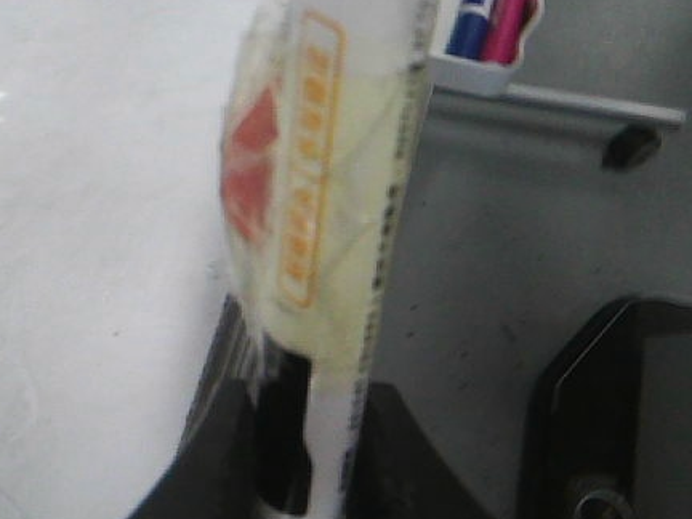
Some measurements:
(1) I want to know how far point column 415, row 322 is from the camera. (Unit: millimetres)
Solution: 1039
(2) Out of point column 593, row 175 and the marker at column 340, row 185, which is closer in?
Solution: marker at column 340, row 185
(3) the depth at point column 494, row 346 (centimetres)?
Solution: 102.2
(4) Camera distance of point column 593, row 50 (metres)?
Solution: 1.154
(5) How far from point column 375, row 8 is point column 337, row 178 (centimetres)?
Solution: 1.8
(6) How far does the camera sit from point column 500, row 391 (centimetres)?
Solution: 100.2
